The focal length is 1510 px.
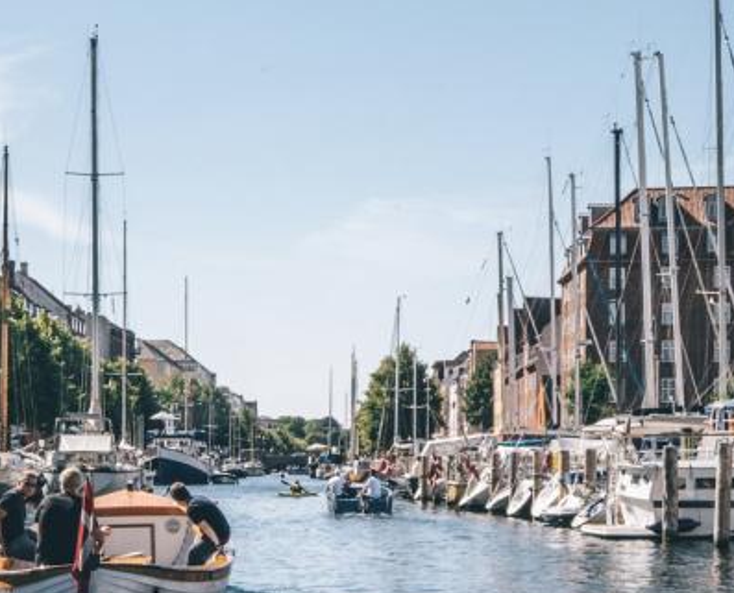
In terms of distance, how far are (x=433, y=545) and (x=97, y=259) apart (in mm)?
21858

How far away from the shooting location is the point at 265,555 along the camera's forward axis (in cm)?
4823

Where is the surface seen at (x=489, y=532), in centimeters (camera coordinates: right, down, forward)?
(495, 962, 6153)

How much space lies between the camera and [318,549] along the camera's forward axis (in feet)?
169

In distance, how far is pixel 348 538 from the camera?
58347 mm

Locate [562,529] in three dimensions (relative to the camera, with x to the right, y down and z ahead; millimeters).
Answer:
(8137, 9706, 63202)

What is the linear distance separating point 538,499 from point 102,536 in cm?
4499

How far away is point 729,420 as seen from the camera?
5388 centimetres

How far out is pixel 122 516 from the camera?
27.2m

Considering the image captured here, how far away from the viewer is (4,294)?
78160 millimetres

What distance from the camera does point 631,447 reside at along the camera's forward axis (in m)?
58.2

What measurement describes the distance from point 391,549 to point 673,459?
1007 cm

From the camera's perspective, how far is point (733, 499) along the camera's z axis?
171 ft

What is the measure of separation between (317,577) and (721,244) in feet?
86.8

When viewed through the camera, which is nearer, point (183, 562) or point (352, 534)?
point (183, 562)

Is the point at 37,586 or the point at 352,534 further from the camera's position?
the point at 352,534

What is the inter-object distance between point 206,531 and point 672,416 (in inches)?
1397

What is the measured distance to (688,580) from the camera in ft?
124

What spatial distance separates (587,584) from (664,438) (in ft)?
84.8

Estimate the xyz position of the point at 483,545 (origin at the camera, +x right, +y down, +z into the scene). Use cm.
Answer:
(406, 873, 5286)
